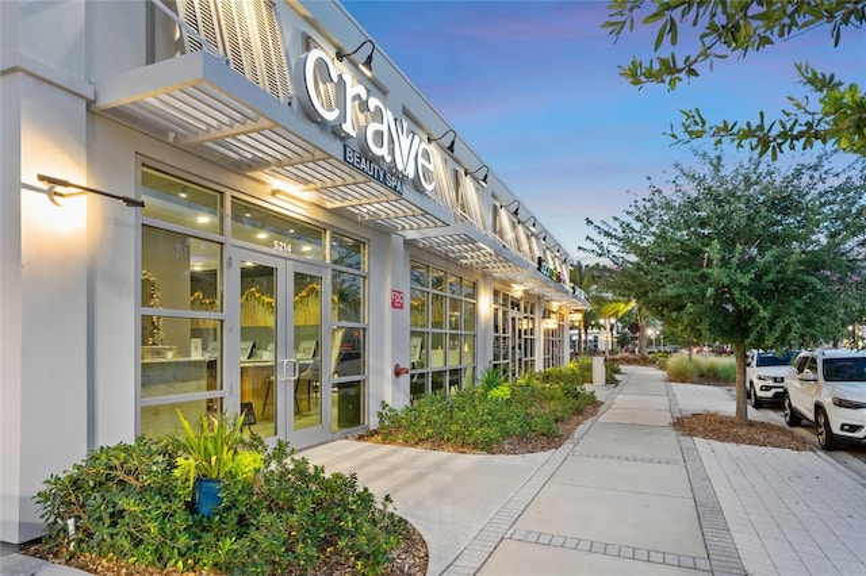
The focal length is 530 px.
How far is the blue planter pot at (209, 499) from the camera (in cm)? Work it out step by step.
Edge pixels: (207, 478), (207, 517)
Physical span ≈ 27.2 cm
Apparent span = 517 - 478 = 39 px
Depth = focal length · physical span / apparent span = 530 · 27.2 / 39 = 369.6 cm
